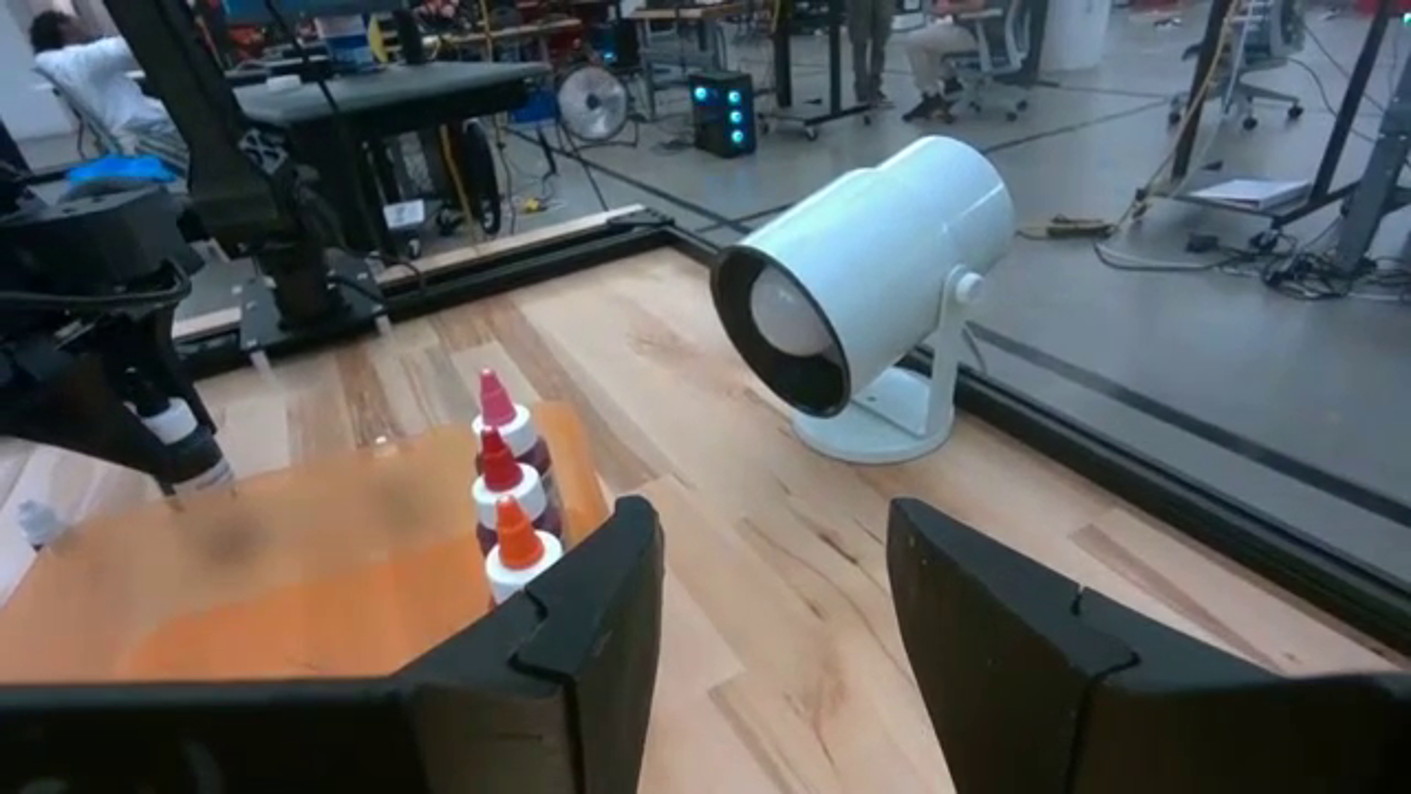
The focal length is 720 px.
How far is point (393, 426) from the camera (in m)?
0.53
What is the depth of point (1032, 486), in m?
0.40
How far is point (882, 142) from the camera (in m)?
4.19
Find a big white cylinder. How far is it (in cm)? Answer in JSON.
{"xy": [869, 287], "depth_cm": 35.6}
